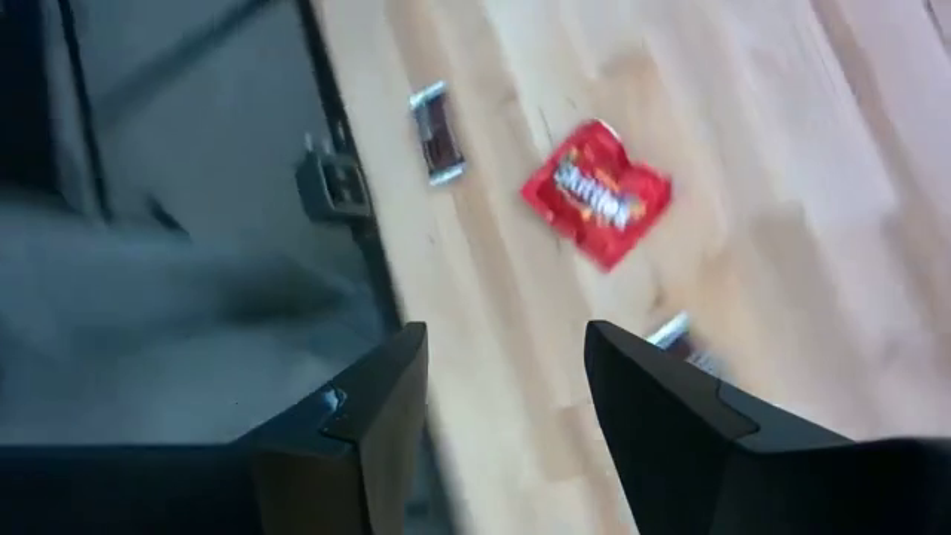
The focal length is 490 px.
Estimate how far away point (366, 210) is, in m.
0.38
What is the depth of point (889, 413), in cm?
25.8
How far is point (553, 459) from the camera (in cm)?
33.2
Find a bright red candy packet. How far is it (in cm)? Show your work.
Location: (599, 195)
Edges: (554, 154), (645, 233)
Size in pixels = √((645 - 554)² + (233 - 154)²) = 121 px
Real size ≈ 8.0 cm
Depth = focal length × real size / size in pixels = 490 × 8.0 / 121 = 32.4 cm
